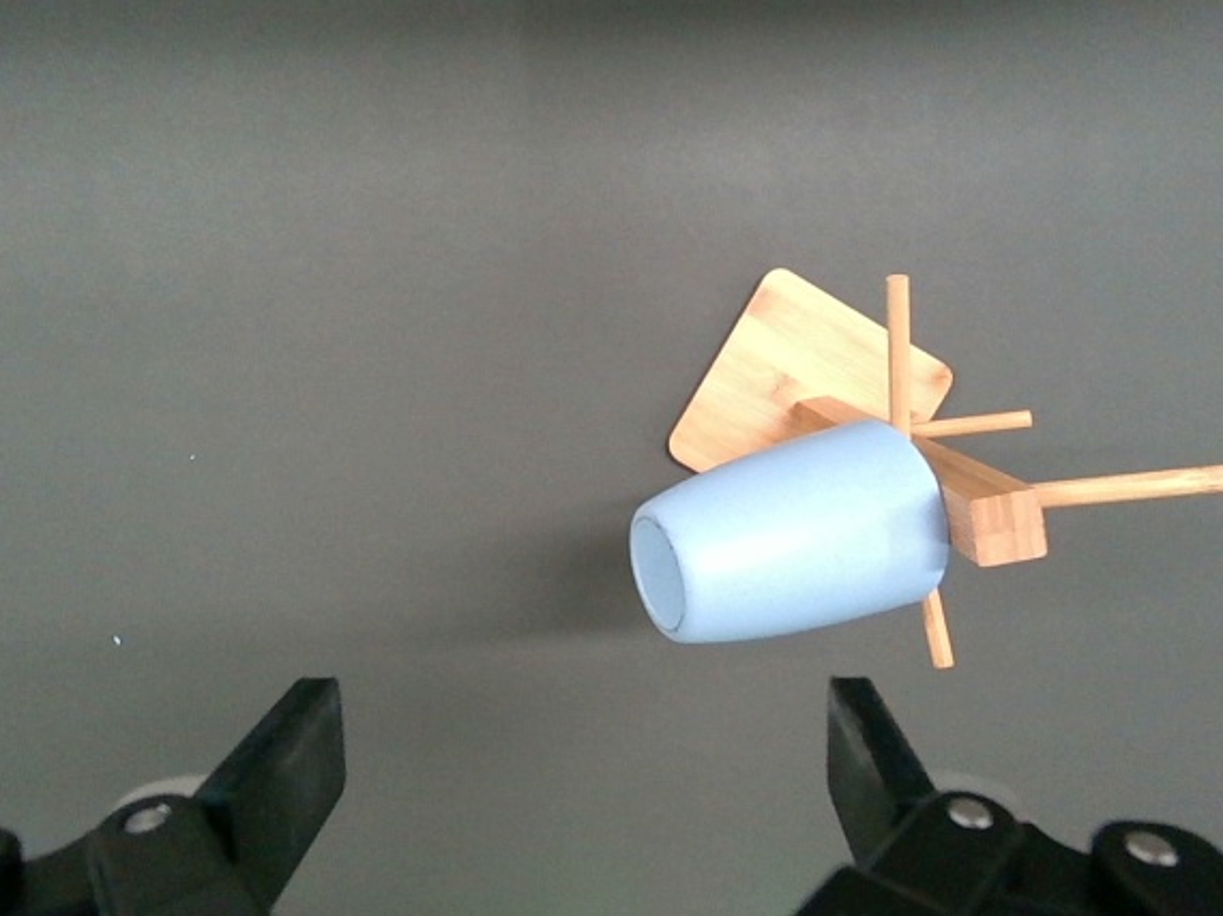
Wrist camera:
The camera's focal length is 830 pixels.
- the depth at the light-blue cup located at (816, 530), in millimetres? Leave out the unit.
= 298
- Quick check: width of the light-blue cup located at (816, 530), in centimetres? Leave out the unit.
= 6.7
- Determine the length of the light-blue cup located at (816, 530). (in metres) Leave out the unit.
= 0.119
